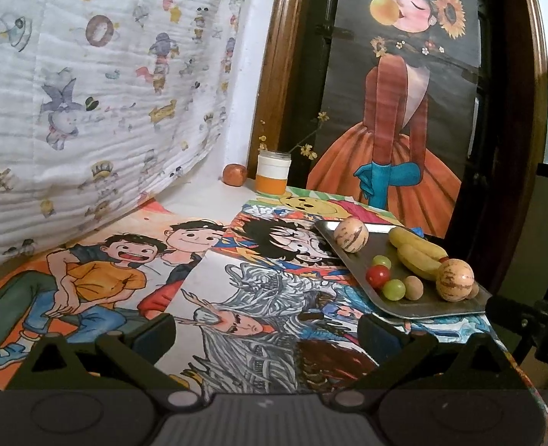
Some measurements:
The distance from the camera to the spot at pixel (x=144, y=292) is 225 mm.
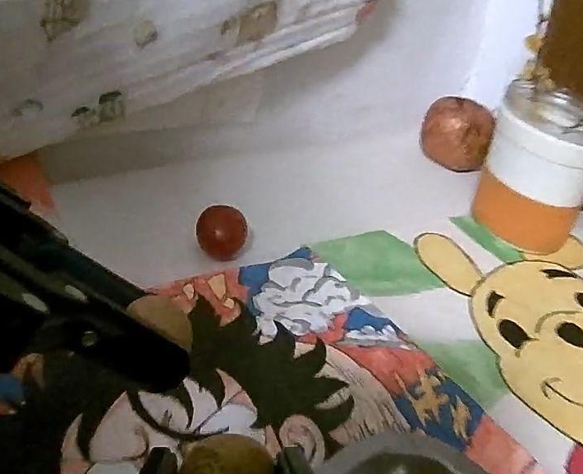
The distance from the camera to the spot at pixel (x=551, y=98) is 402 mm.
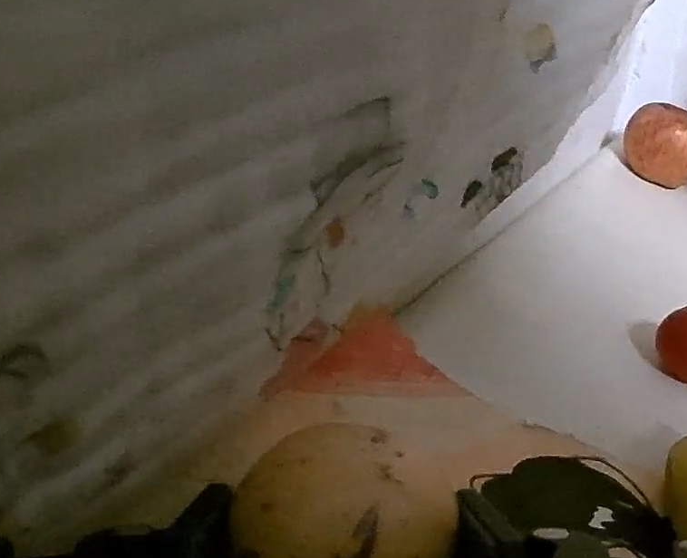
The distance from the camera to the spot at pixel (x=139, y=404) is 108 mm.
